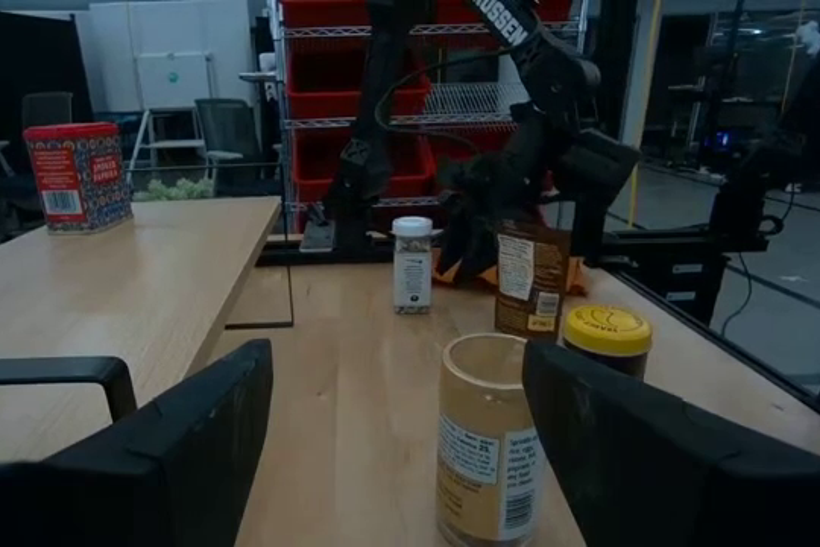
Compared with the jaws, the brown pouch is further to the right in the image.
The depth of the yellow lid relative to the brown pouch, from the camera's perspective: closer.
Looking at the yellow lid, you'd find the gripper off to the left in this shot.
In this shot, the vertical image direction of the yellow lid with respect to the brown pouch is down.
